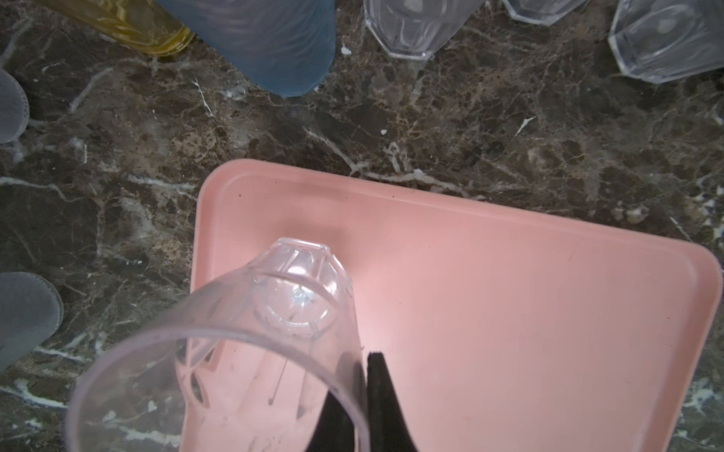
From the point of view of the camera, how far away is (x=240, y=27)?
9.2 cm

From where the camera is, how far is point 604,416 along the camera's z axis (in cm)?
20.9

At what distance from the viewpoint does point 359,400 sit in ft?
0.24

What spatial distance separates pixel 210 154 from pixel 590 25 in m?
0.28

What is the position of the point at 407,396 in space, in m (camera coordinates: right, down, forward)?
(0.037, 0.130, 0.204)

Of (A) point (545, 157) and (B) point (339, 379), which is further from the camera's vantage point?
(A) point (545, 157)

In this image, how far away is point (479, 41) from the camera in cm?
17.6

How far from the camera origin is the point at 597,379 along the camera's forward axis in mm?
205

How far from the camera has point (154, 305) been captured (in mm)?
195

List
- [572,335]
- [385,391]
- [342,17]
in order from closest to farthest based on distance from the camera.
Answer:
[385,391]
[342,17]
[572,335]

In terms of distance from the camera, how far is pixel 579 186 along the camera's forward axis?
18.9 cm

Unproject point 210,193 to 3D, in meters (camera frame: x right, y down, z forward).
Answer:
(-0.104, -0.020, 0.174)

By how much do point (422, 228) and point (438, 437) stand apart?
16.5 centimetres

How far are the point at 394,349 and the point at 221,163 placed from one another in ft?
0.61

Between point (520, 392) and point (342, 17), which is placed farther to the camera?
point (520, 392)

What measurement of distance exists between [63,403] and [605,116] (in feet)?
1.53

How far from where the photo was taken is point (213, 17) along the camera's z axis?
8.5 centimetres
